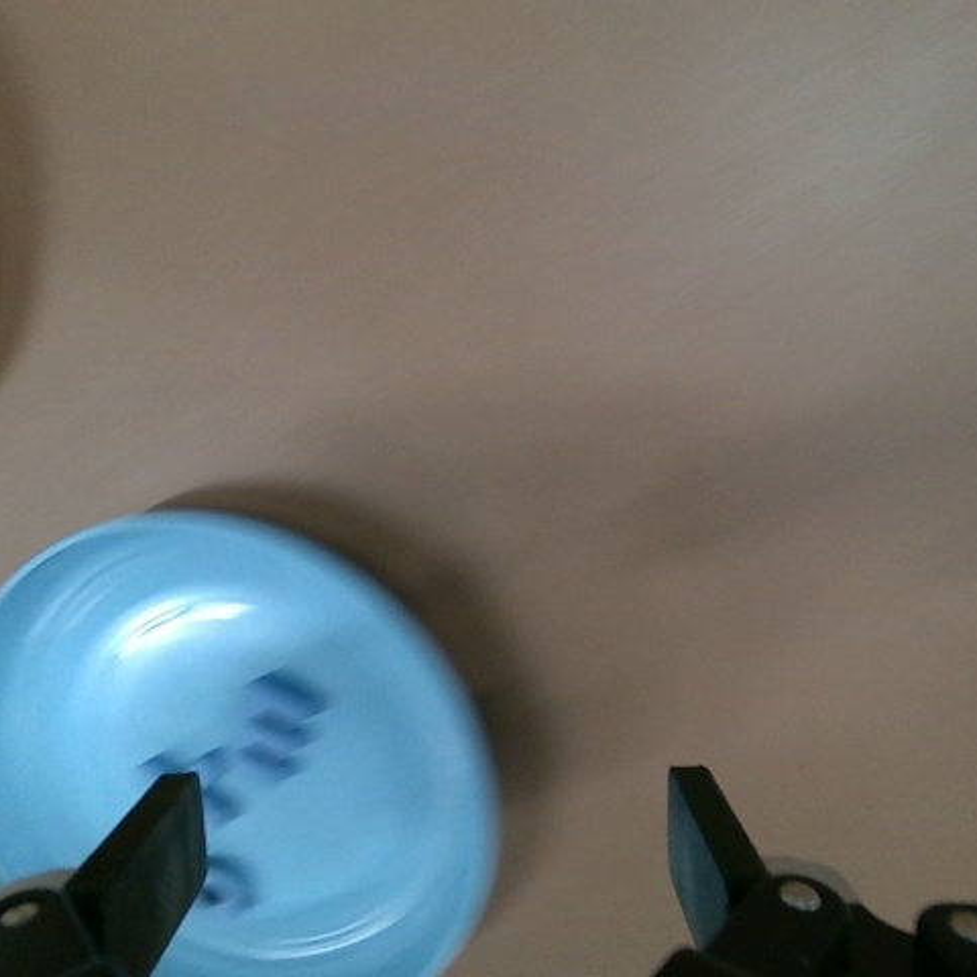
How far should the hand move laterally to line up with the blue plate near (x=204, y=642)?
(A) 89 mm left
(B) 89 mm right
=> (A) 89 mm left
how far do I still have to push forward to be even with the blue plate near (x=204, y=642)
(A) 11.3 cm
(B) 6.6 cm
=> (A) 11.3 cm
